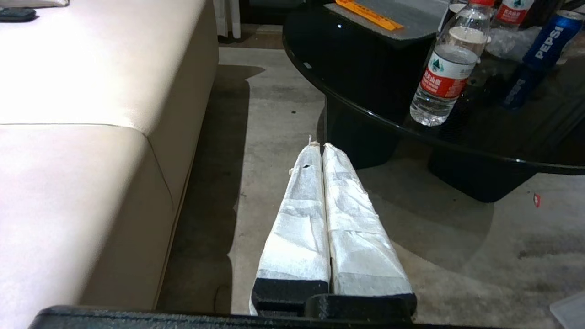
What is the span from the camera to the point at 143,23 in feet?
2.390

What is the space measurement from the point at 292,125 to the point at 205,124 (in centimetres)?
34.4

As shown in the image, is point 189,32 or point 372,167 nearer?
point 189,32

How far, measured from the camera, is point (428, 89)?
0.476 metres

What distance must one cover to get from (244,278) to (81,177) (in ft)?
1.552

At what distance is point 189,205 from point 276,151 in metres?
0.361

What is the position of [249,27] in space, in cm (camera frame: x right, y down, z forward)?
(-27.6, -86.7, 187.5)

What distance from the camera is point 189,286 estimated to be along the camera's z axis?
0.725 meters

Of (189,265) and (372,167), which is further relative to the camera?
(372,167)

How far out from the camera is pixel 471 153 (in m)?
0.479

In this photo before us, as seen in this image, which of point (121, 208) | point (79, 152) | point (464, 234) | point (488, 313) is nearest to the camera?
point (121, 208)

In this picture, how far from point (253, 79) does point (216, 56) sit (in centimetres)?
30.1

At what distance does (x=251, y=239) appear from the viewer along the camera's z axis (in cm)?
82.2

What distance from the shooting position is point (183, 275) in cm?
74.2

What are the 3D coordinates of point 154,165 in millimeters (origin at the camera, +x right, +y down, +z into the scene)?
(-241, 2, 515)

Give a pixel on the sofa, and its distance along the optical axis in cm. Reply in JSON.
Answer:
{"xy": [90, 137], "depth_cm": 45.1}

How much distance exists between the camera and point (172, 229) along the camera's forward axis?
2.059 feet

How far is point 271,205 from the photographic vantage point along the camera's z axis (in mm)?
906
